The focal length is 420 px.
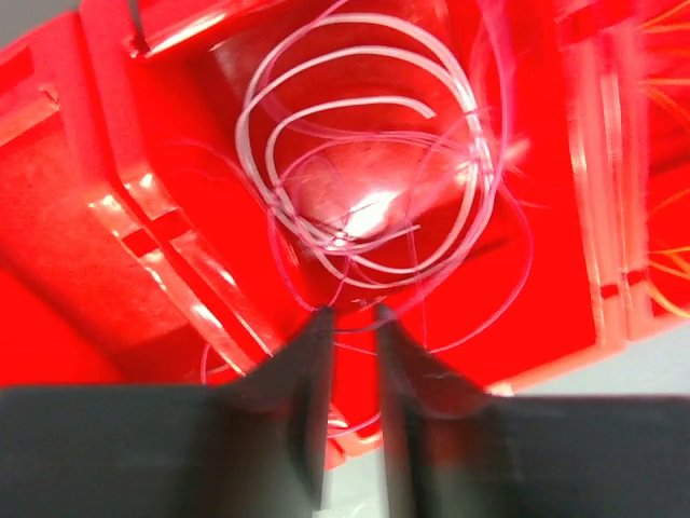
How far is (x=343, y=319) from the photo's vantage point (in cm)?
21.8

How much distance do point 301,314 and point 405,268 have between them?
0.224 ft

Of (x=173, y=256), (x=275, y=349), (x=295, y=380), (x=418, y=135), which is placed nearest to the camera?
(x=295, y=380)

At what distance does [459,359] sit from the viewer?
18.6 centimetres

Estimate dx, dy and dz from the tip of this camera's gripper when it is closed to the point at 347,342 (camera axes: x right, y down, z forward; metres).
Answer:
(-0.002, 0.020, 0.049)

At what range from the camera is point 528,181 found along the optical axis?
0.16 m

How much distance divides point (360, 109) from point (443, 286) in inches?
3.92

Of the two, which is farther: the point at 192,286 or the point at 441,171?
the point at 441,171

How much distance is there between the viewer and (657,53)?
0.18 meters

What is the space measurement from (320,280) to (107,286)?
10.3 centimetres

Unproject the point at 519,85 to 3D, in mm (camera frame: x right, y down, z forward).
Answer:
(54, -56, 135)

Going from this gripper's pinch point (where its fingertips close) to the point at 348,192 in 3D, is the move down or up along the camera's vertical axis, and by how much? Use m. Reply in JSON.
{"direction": "up", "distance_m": 0.050}

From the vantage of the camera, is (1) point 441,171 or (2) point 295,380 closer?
(2) point 295,380

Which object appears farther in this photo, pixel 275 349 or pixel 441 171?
pixel 441 171

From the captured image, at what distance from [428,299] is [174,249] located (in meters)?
0.14

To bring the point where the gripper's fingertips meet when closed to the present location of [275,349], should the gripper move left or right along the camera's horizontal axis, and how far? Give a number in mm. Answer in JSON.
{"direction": "left", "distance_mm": 26}

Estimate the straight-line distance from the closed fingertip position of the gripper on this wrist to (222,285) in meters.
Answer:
0.05

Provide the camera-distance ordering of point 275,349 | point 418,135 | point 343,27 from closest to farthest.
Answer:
point 275,349 → point 343,27 → point 418,135

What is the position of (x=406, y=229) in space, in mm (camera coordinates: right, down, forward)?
(28, -15, 209)

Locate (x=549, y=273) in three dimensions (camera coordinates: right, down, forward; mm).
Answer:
(87, 6, 183)

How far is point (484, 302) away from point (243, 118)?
0.449ft

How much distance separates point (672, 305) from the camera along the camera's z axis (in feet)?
0.51

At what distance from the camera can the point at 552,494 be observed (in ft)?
0.10

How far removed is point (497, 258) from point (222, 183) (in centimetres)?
14.2

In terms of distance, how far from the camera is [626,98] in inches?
4.34

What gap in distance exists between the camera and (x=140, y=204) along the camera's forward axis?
10.8 cm

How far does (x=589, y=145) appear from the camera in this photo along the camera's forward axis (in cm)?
11.6
